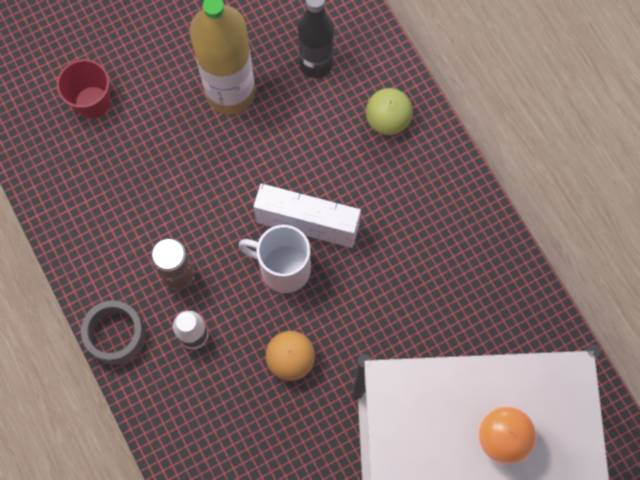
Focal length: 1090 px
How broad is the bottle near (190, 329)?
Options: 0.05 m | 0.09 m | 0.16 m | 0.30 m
0.05 m
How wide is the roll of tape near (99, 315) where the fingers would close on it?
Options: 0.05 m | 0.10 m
0.10 m
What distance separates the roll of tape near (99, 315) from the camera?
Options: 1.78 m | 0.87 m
1.78 m
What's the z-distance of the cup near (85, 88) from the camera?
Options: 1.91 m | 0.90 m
1.91 m
